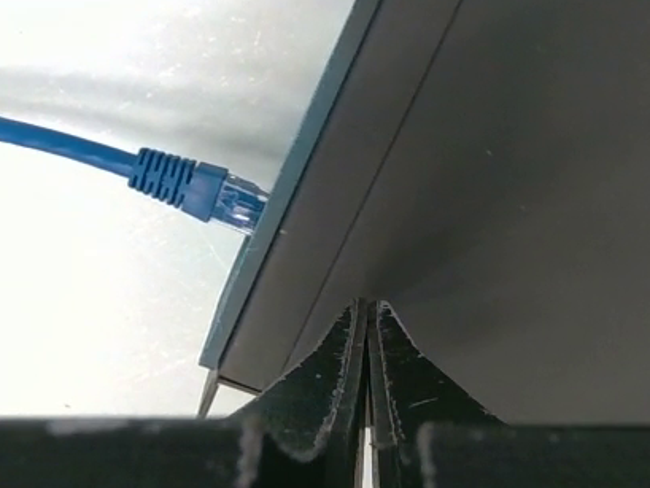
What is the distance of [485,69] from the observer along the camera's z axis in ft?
0.432

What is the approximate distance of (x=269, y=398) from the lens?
88 mm

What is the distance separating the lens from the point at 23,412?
8.59 inches

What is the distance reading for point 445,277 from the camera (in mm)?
149

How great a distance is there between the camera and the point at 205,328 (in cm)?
20.7

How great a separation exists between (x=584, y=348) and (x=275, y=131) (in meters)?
0.105

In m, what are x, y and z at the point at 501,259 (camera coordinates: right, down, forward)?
(0.043, 0.004, 0.147)

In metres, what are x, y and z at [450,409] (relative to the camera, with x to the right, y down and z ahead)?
(0.017, 0.022, 0.082)

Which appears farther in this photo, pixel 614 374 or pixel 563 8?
pixel 614 374

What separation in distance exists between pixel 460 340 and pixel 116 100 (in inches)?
4.63

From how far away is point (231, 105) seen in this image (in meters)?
0.183

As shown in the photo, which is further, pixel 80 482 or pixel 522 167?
pixel 522 167

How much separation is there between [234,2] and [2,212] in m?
0.094

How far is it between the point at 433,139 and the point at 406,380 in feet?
0.207

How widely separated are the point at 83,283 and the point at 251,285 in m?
0.077

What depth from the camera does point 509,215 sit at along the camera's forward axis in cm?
14.3

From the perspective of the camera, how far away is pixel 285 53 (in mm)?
177

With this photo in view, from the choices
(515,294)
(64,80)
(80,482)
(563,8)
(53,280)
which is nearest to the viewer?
(80,482)

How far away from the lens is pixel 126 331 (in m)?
0.208

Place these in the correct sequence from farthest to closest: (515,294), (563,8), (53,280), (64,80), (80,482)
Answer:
(53,280) > (64,80) > (515,294) > (563,8) > (80,482)

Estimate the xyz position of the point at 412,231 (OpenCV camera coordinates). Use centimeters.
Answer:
(2.1, -0.3, 14.5)

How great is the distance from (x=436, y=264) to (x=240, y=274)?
0.153 ft

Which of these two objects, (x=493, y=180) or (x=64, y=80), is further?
(x=64, y=80)
